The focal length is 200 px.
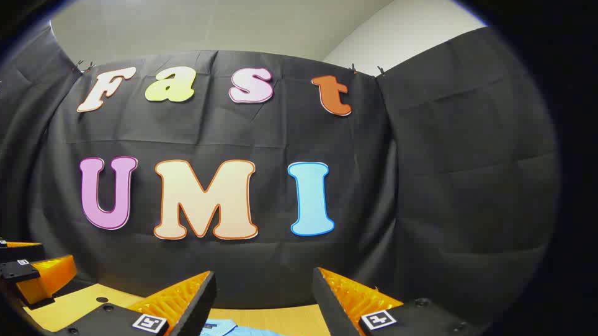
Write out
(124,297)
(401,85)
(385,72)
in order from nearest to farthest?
(124,297)
(401,85)
(385,72)

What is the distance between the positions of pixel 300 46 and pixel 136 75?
6.444 ft

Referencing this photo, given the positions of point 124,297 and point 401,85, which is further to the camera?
point 401,85

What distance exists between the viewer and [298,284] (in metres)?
0.601

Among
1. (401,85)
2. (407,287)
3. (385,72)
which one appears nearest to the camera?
(407,287)

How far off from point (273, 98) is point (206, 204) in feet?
1.991

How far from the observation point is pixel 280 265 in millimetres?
595

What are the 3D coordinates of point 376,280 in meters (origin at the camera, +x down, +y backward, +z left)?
(0.558, -0.717, -0.380)

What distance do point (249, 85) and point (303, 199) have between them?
62.8 cm

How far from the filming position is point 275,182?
2.297 feet

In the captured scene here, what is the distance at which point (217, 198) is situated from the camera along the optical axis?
0.592m

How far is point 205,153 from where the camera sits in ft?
2.128

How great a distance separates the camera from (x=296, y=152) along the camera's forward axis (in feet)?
2.562

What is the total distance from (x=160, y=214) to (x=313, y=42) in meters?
2.455

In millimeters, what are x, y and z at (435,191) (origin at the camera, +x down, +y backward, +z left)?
(100, -723, -613)

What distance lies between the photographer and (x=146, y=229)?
47.8 centimetres

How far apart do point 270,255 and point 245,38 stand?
228.7 centimetres

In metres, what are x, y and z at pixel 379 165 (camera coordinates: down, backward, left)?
(-0.018, -0.913, -0.394)

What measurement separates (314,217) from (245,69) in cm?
84.7

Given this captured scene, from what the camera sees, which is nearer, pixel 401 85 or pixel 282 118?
pixel 282 118

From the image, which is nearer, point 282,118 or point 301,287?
point 301,287

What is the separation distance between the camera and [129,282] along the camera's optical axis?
0.401m

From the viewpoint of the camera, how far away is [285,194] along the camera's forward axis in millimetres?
696
